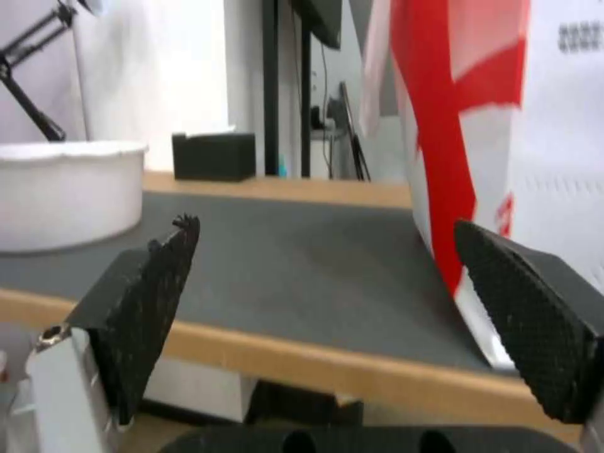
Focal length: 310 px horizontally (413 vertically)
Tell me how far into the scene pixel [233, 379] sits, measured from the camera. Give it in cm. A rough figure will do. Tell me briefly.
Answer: Its depth is about 111 cm.
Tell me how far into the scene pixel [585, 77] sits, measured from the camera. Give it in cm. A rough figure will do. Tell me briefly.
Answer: Its depth is about 19 cm.
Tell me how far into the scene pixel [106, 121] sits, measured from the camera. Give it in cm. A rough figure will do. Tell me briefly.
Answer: Its depth is about 103 cm.
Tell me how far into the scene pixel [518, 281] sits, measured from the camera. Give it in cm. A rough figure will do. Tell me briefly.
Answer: Its depth is about 9 cm.
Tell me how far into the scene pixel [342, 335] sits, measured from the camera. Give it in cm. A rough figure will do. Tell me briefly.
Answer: Its depth is about 27 cm.
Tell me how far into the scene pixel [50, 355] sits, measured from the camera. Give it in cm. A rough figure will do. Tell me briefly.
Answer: Its depth is about 6 cm.
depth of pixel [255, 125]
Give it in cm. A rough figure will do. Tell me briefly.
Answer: It's about 114 cm away.
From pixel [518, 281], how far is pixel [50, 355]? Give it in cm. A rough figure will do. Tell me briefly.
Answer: Close to 12 cm.
